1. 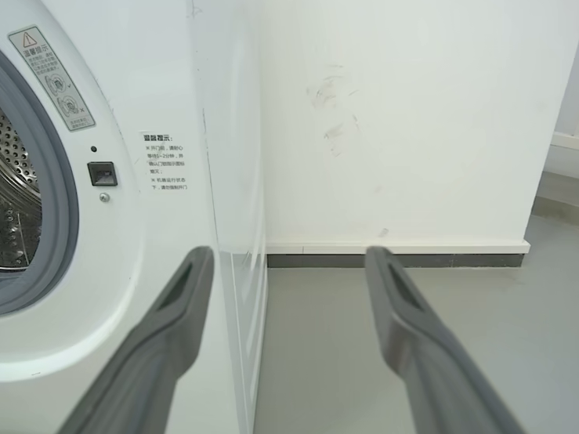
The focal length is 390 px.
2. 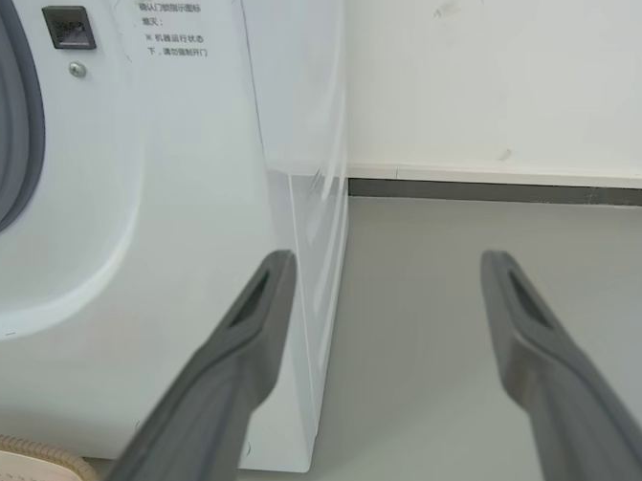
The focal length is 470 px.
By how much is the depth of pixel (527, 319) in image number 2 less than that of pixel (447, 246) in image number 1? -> 94.0 cm
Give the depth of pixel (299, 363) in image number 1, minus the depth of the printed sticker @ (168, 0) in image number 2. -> 53.6 cm
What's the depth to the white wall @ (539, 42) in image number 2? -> about 76.8 cm
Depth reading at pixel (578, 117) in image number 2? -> about 82.8 cm
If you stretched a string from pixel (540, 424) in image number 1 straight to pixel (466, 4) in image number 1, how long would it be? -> about 81.7 cm
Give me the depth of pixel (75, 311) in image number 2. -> about 38.9 cm
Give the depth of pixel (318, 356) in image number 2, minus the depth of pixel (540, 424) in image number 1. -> -8.3 cm
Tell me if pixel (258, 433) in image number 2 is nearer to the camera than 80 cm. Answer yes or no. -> yes
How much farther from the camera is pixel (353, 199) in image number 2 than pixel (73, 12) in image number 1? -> 73.7 cm
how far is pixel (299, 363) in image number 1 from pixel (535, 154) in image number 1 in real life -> about 74.5 cm
